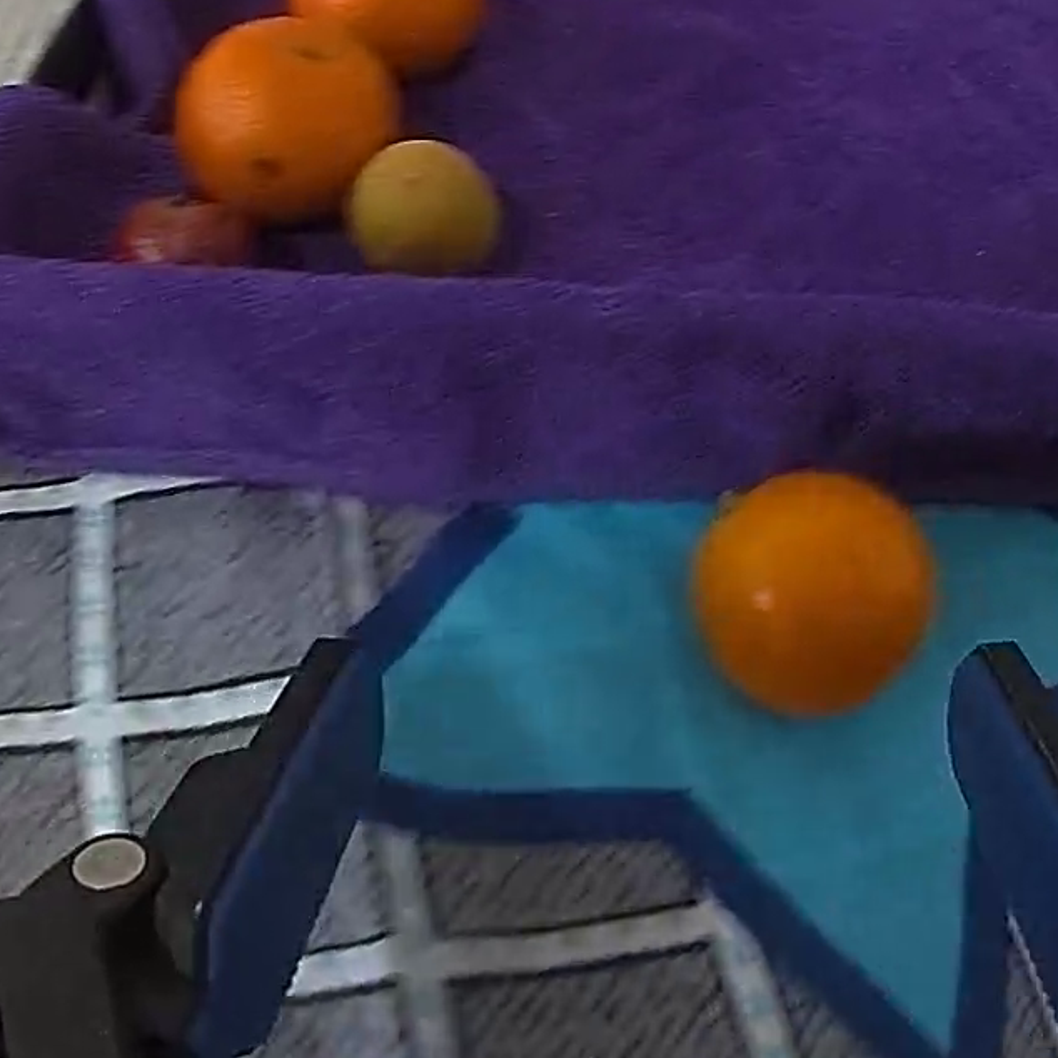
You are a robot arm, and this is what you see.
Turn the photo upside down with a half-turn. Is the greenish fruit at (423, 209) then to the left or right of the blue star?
right
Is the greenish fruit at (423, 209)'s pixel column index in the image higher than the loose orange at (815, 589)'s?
no
